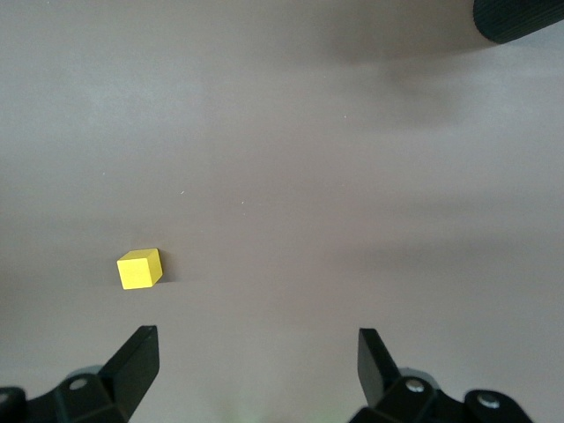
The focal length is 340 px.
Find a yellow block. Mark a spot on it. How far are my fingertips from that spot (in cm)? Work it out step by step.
Where the fingertips would meet: at (261, 337), depth ≈ 16.4 cm
Yellow block: at (139, 268), depth ≈ 53.2 cm
Ahead = object depth - fingertip depth = 53.2 - 16.4 = 36.8 cm
Right of the fingertips ≈ -21.6 cm
Down from the fingertips ≈ 2.7 cm
Straight-line distance = √(ahead² + right² + down²) = √(36.8² + (-21.6)² + 2.7²) = 42.8 cm
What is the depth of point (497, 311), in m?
0.593
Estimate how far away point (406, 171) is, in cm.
54.0
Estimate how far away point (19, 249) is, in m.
0.583
